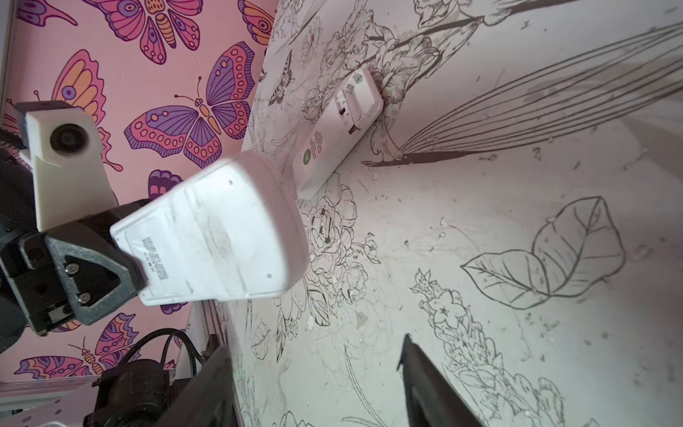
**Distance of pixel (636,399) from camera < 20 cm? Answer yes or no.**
Yes.

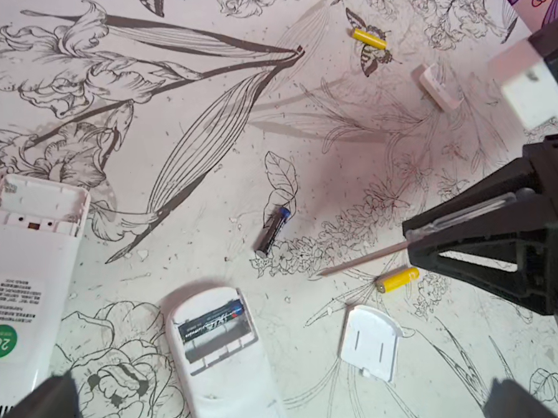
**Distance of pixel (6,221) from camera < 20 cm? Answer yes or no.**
No.

